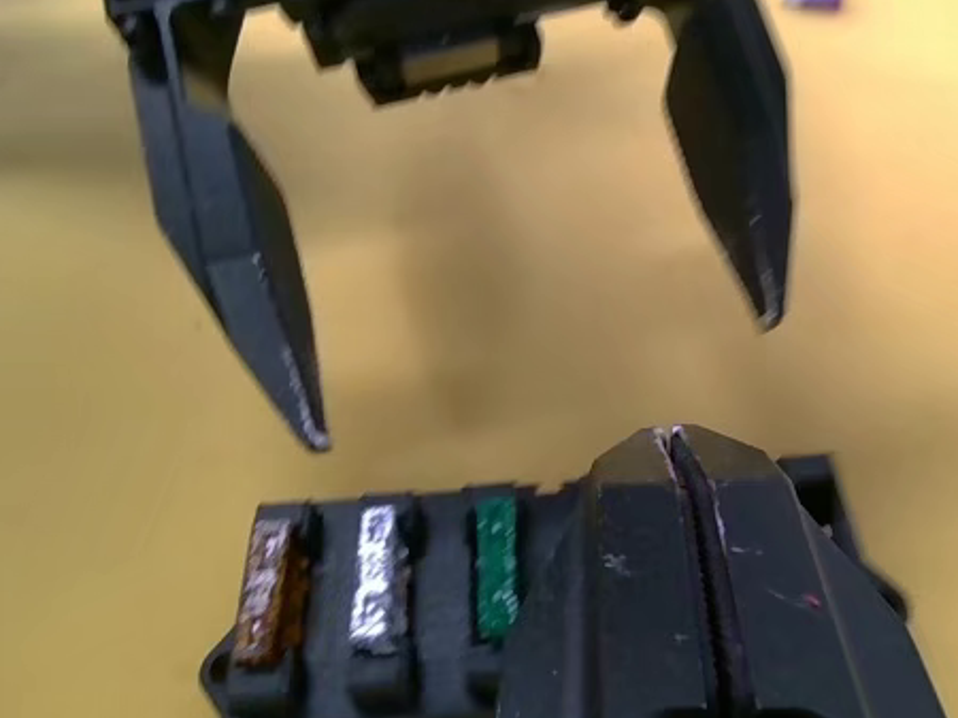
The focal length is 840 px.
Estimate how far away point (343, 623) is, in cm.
11.5
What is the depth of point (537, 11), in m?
0.160
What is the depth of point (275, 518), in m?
0.120
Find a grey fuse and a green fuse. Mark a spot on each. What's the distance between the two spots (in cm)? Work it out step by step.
Grey fuse: pixel (380, 555), depth: about 11.5 cm
Green fuse: pixel (494, 572), depth: about 11.3 cm
Gap in the image plane: about 1.6 cm
Depth gap = 11.5 - 11.3 = 0.2 cm
Distance = sqrt(gap in the image plane^2 + depth gap^2) = sqrt(1.6^2 + 0.2^2) = 1.6 cm
